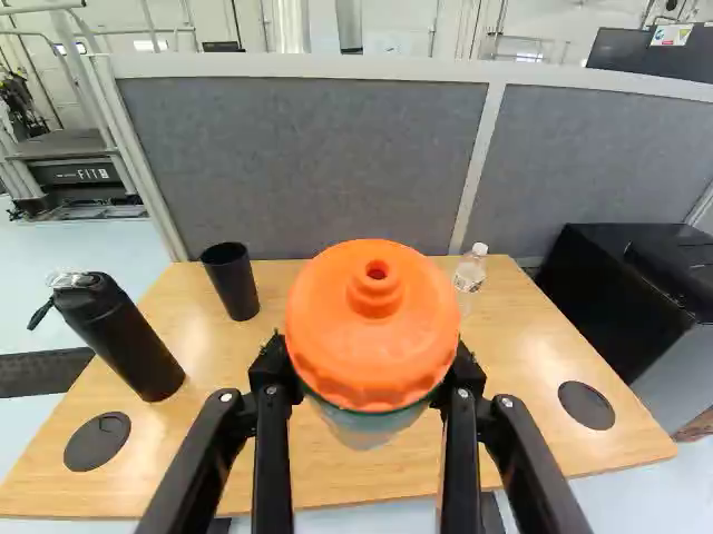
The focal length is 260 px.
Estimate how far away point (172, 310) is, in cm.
63.7
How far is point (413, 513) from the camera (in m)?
0.866
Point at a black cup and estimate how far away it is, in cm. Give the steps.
Pixel: (231, 286)
Edge pixels: (218, 244), (254, 315)
Apparent size = sqrt((254 - 218)^2 + (315 - 244)^2) = 80 px
Physical size: about 17.5 cm
Depth = focal length * physical size / apparent size = 260 * 17.5 / 80 = 56.9 cm
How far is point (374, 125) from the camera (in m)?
0.641
